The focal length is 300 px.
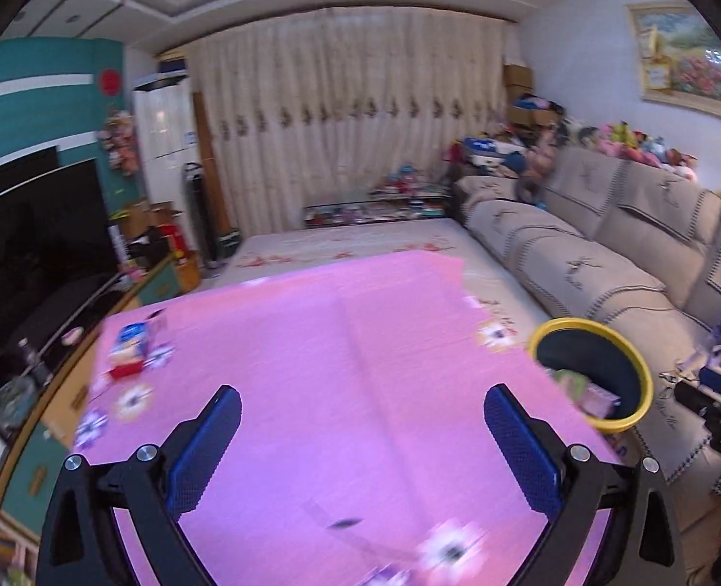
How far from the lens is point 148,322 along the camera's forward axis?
1.281 ft

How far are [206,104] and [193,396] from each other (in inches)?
114.13

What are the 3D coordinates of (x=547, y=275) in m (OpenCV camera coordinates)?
(0.804, -0.083, 1.111)

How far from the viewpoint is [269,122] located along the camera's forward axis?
2.294m

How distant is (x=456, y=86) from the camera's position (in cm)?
215.1

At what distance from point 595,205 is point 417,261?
159.5 cm

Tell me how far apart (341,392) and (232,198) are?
2.794 metres

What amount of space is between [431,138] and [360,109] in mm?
697

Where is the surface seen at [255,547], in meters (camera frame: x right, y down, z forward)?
(-0.076, 0.181, 0.147)

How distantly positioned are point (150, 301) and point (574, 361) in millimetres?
2049

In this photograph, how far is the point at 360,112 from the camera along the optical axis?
2.335 meters

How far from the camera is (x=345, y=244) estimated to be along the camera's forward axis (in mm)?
2060

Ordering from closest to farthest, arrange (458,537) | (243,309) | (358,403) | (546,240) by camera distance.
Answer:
1. (458,537)
2. (358,403)
3. (243,309)
4. (546,240)

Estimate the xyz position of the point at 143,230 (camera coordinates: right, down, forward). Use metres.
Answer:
(-1.500, -0.455, 1.654)

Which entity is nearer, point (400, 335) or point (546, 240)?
point (400, 335)

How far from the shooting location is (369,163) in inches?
102.16

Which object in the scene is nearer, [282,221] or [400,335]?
[400,335]

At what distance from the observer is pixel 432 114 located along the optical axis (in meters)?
2.310

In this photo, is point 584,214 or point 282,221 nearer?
point 584,214

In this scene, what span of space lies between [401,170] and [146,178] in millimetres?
2247

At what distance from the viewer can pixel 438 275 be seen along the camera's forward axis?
452 mm

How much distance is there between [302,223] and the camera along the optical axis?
9.020ft

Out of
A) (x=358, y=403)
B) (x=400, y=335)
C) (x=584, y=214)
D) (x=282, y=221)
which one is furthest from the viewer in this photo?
(x=282, y=221)
